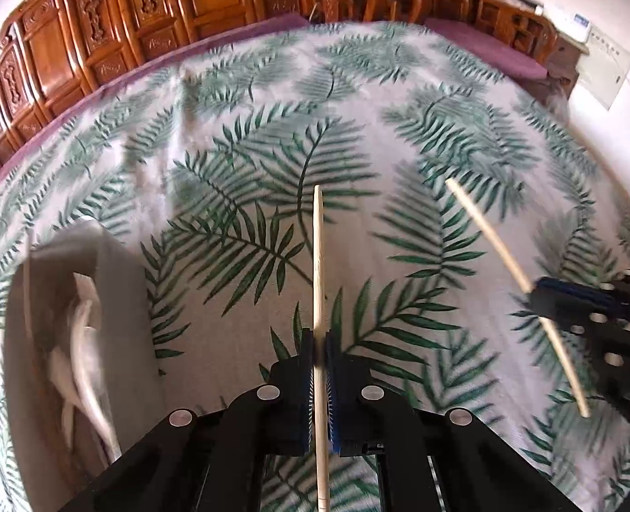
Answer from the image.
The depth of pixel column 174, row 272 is eighteen centimetres.
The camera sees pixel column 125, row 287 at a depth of fourteen centimetres.
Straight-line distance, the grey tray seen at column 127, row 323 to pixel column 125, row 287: two centimetres.
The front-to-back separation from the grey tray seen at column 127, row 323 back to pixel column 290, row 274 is four centimetres.
